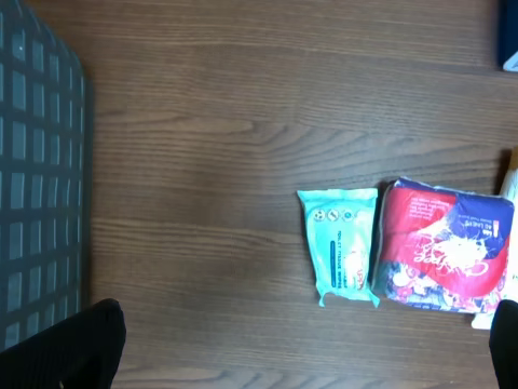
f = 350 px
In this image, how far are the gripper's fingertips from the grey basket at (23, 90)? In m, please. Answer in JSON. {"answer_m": 0.281}
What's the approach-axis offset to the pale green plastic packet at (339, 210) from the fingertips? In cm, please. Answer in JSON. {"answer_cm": 26.3}
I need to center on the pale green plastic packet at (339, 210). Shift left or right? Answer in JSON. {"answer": "right"}
